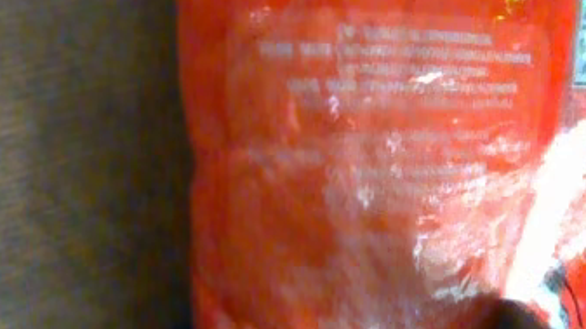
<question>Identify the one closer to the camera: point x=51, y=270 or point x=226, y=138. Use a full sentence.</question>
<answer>From the camera's viewpoint, the closer of point x=51, y=270 and point x=226, y=138 is point x=226, y=138.</answer>
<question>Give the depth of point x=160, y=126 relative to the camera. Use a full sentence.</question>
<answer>The distance from the camera to point x=160, y=126 is 9.8 cm.</answer>
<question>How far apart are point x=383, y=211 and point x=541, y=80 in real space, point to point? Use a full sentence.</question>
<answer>The 3D distance between point x=383, y=211 and point x=541, y=80 comes to 3.3 cm.</answer>
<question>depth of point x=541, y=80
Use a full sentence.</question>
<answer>Point x=541, y=80 appears at a camera distance of 8.0 cm.</answer>
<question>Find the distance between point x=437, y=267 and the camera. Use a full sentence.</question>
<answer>Point x=437, y=267 appears at a camera distance of 7.4 cm.</answer>
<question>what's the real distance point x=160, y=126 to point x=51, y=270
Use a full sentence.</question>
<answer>Going straight from point x=160, y=126 to point x=51, y=270 covers 2.8 cm.</answer>
